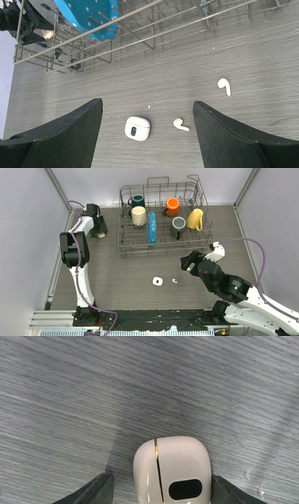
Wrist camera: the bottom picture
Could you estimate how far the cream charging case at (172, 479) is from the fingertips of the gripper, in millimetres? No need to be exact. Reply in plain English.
Distance from the claw tips to the cream charging case at (172, 479) is estimated at 23 mm.
